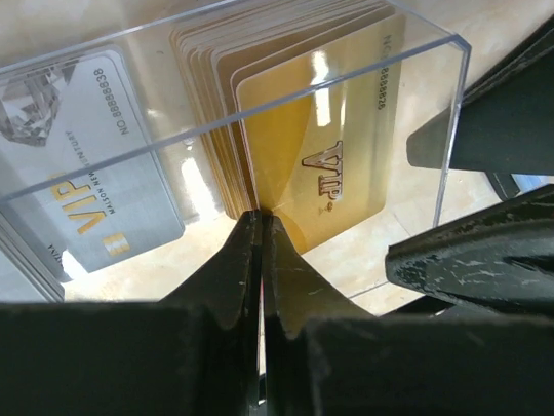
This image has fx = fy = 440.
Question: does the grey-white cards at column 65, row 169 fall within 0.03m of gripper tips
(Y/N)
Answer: N.

